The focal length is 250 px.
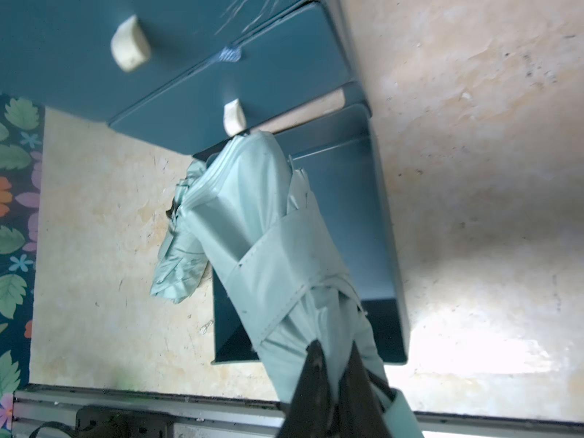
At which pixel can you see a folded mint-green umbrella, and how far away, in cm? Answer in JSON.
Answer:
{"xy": [260, 235], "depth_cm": 12.1}

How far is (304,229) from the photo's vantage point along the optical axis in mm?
113

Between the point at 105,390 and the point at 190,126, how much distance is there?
0.432 m

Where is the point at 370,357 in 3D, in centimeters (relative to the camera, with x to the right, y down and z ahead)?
(3.1, 5.0, 9.3)

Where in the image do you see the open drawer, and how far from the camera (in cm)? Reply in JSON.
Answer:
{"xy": [343, 182], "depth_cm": 26.5}

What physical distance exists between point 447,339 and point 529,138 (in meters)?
0.181

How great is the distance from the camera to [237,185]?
0.131 m

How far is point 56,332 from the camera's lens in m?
0.519

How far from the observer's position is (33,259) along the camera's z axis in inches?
23.27

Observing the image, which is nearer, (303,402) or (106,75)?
(303,402)

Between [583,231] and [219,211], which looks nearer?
[219,211]

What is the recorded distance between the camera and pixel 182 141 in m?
0.248

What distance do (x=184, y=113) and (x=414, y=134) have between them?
21.1cm

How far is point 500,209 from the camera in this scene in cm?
19.4

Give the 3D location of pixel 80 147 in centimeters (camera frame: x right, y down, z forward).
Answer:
(-41.2, -13.3, 54.3)

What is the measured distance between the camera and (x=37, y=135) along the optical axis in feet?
2.057

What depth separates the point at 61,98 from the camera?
181 mm

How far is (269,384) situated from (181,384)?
0.464ft

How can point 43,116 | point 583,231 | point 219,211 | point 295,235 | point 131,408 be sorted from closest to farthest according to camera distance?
point 295,235 < point 219,211 < point 583,231 < point 131,408 < point 43,116
